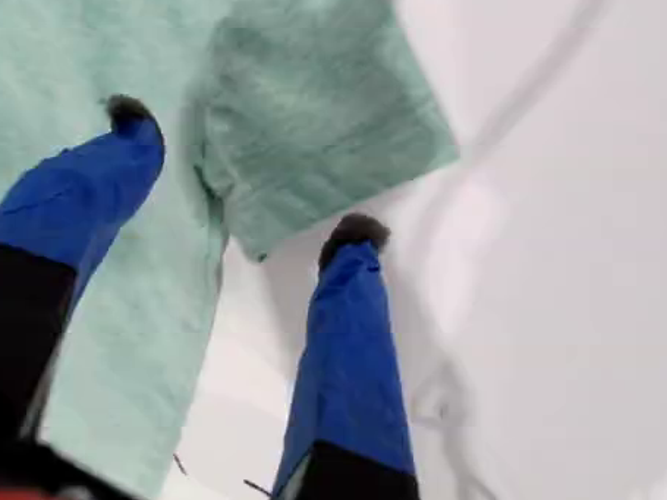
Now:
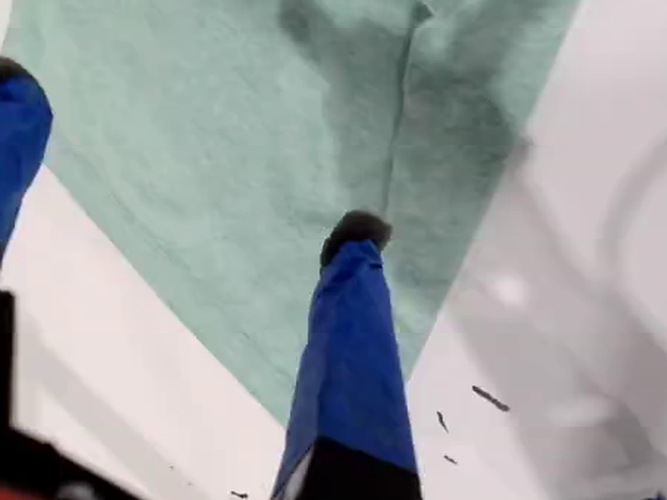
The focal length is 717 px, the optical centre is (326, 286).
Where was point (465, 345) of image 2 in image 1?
[212, 411]
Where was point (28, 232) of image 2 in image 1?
out of view
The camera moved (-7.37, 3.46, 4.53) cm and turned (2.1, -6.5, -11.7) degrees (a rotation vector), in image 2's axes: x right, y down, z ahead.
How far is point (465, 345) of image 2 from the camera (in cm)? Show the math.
Same point in image 1: (212, 411)
Lens distortion: small
Corrected for the turn = (212, 411) rotated by (-2.1, 6.5, 11.7) degrees = (268, 419)
Disparity in x = 268 − 465 = -197 px
Pixels from centre = 268 − 326 = -58 px
Depth = (focal length × move right − pixels from centre × move ahead) / disparity = (717 × (-7.37) − (-58) × 4.53) / (-197) = (-5284.29 − (-262.74)) / (-197) = -5021.55 / (-197) = 25.5 cm
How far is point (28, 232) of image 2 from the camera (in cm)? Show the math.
Same point in image 1: out of view, so can't triangulate
Estimated depth ≈ 37.8 cm
